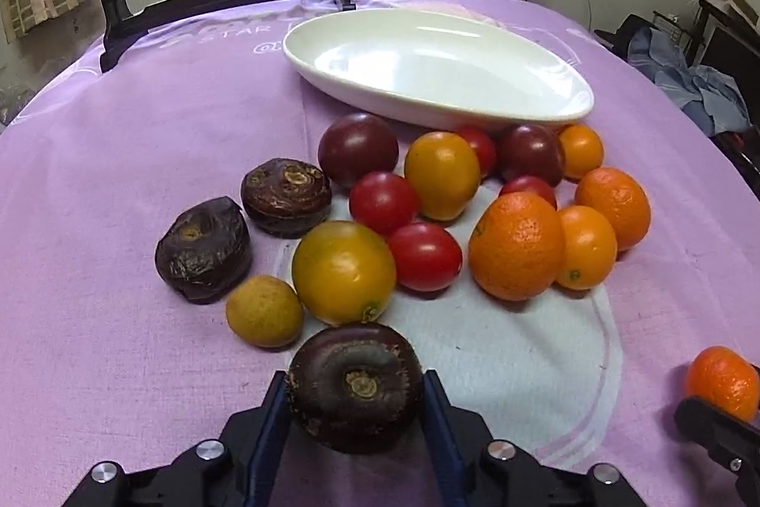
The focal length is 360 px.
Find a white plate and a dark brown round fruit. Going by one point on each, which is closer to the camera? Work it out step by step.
White plate: at (420, 67), depth ≈ 26.3 cm
Dark brown round fruit: at (354, 379), depth ≈ 10.4 cm
Depths: 10.4 < 26.3
Closer: dark brown round fruit
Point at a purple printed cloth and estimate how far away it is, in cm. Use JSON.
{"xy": [85, 361], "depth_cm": 12.9}
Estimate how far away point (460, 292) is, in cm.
14.9
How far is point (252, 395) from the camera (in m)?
0.125
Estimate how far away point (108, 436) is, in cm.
11.3
